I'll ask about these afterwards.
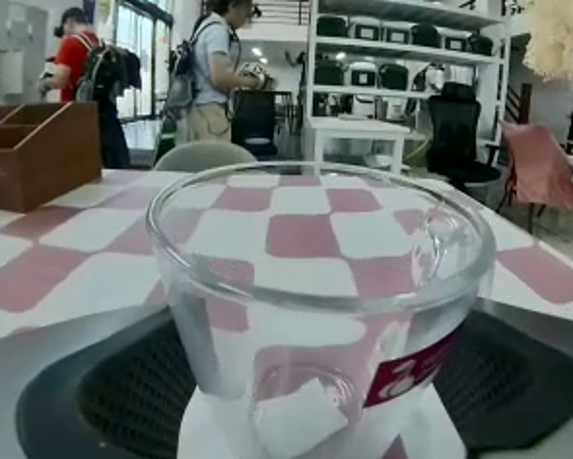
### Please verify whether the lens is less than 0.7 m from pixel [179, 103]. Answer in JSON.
{"answer": false}

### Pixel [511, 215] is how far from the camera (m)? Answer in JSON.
{"answer_m": 2.22}

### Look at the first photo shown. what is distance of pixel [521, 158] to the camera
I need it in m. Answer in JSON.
{"answer_m": 1.69}

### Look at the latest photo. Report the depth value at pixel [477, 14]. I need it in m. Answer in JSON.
{"answer_m": 1.90}

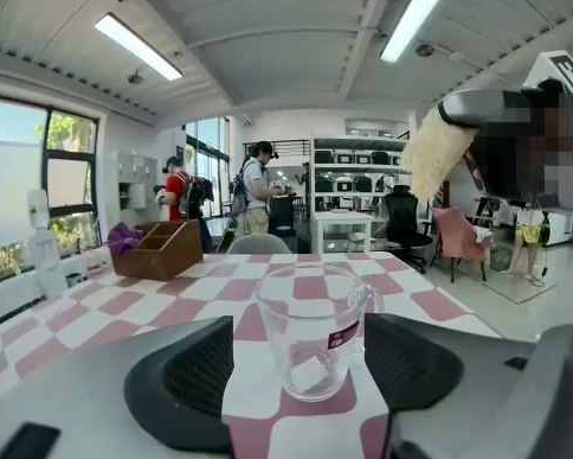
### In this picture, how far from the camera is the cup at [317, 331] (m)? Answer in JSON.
{"answer_m": 0.09}

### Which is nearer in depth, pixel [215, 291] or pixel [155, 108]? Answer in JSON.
{"answer": "pixel [215, 291]"}

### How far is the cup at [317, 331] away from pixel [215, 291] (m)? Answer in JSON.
{"answer_m": 0.28}

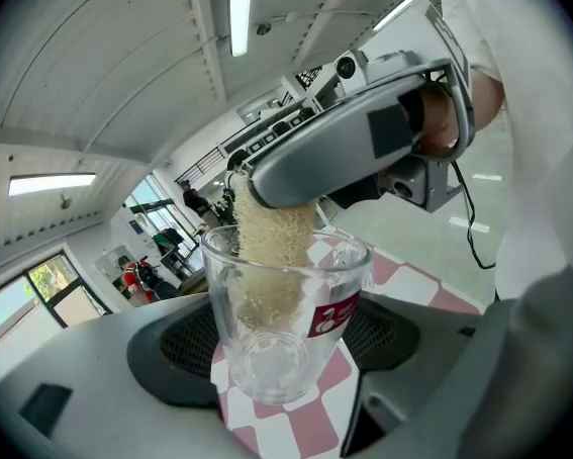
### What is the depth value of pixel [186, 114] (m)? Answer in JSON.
{"answer_m": 2.06}

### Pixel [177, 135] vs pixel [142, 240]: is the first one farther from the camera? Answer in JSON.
{"answer": false}

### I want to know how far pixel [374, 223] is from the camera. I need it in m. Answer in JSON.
{"answer_m": 1.66}

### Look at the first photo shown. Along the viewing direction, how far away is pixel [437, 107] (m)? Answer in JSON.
{"answer_m": 2.15}

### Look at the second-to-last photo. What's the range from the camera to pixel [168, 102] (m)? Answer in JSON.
{"answer_m": 2.62}

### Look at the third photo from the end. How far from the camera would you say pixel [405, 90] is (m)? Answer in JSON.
{"answer_m": 2.32}

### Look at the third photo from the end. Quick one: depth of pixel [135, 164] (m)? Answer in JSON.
{"answer_m": 2.77}

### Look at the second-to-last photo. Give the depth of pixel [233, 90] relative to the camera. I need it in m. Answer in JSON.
{"answer_m": 2.59}

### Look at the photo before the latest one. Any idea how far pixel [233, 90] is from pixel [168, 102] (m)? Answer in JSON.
{"answer_m": 1.29}

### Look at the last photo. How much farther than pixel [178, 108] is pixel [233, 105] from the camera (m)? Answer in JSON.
{"answer_m": 0.63}

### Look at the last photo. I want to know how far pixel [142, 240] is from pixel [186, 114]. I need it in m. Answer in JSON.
{"answer_m": 3.37}

